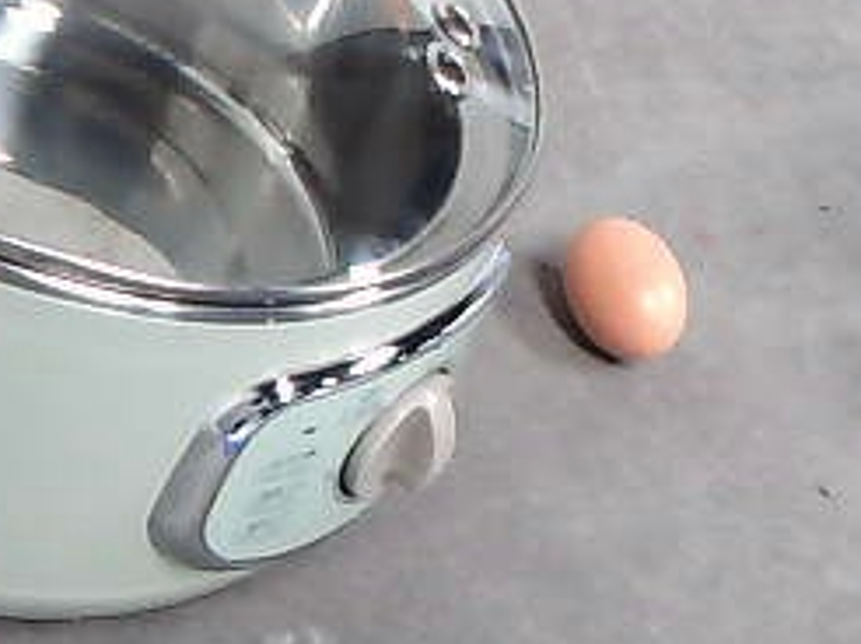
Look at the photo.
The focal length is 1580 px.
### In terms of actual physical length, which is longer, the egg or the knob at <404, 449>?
egg

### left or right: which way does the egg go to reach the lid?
left

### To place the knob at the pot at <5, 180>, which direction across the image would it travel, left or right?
left

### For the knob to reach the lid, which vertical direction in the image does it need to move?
up

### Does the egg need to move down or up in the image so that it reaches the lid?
up

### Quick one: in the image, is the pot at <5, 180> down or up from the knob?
up

